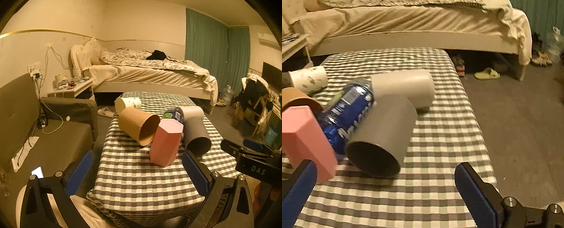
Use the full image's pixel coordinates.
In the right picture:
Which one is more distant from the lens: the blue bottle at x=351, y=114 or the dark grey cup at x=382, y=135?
The blue bottle
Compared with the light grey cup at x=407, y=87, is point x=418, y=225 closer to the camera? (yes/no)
Yes
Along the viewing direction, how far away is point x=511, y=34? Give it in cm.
121.9 cm
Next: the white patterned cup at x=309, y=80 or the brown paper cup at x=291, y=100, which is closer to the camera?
The brown paper cup
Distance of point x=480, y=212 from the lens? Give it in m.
0.081 m
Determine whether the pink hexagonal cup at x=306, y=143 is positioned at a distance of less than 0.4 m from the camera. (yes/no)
Yes
